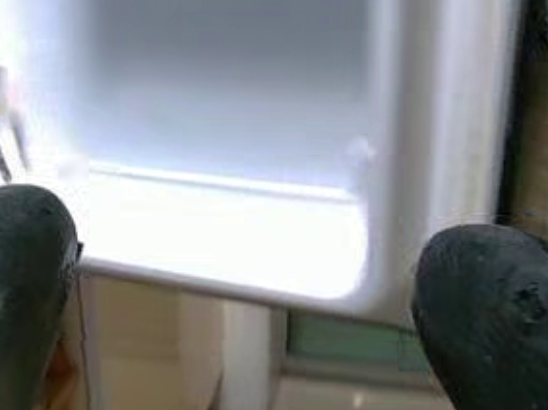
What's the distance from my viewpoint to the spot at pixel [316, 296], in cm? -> Approx. 40.7 centimeters.
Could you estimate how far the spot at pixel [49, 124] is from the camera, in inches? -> Approx. 19.8 inches.
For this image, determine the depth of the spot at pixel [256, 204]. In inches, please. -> Approx. 18.4 inches.
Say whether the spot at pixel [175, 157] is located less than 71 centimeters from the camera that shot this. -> Yep.
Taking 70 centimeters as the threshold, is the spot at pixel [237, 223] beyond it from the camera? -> Nope.
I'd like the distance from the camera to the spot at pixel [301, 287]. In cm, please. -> Approx. 41.0 centimeters.
